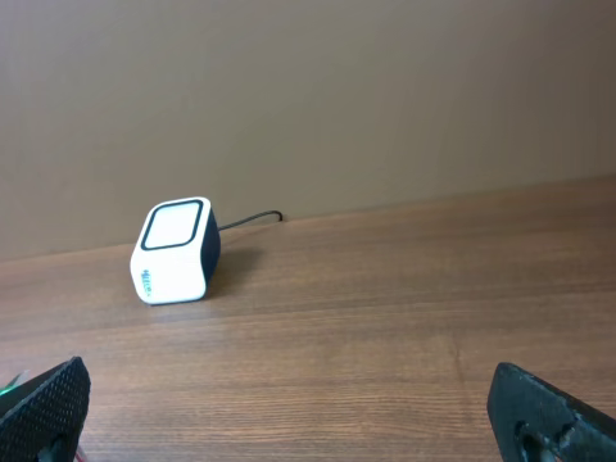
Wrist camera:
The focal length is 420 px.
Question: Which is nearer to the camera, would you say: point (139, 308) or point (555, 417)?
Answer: Point (555, 417).

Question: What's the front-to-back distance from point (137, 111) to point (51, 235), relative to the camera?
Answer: 11 centimetres.

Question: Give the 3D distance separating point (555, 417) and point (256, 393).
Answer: 30 centimetres.

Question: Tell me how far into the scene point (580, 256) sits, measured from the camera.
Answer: 43 centimetres.

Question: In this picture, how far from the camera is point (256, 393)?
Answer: 34 centimetres.

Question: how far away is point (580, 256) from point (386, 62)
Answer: 32 centimetres.

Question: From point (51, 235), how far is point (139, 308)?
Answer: 32 centimetres.

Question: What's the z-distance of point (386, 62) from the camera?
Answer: 54 centimetres.

